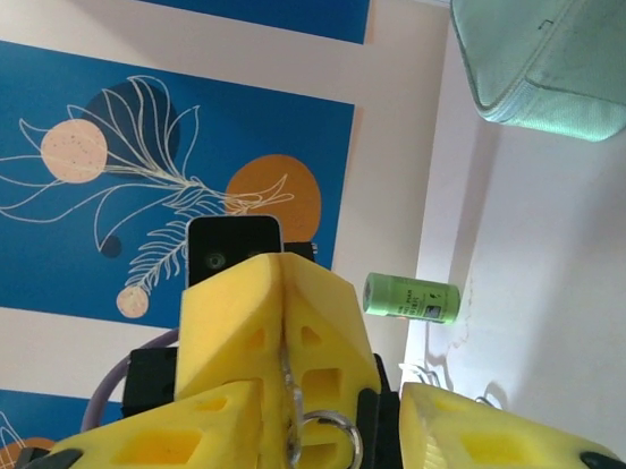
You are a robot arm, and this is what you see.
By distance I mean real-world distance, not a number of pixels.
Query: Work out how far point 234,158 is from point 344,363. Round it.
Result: 67 cm
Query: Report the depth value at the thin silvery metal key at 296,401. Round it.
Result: 10 cm
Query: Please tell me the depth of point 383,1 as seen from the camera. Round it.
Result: 78 cm
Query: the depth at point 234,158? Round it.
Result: 74 cm
